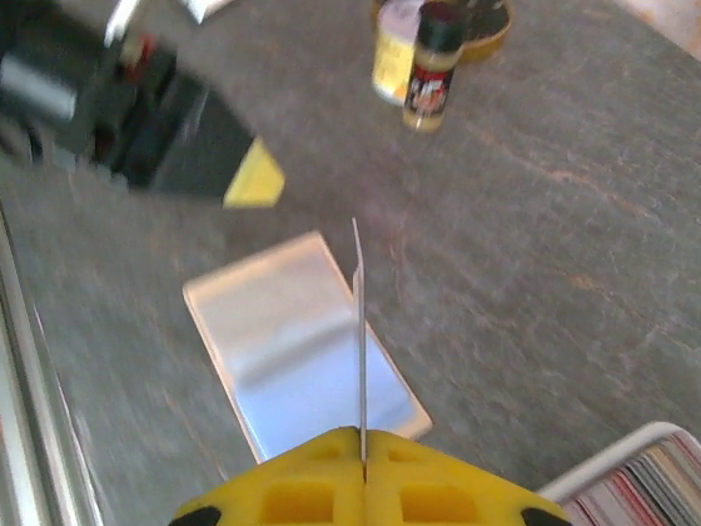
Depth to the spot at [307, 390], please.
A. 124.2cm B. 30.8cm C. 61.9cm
B.
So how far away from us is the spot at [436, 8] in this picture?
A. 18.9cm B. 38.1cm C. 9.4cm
B.
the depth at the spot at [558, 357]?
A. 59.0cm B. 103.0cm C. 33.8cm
C.
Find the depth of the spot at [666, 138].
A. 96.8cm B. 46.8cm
B.
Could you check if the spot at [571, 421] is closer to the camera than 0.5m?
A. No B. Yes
B.
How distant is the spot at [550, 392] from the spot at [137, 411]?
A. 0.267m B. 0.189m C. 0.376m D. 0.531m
A.
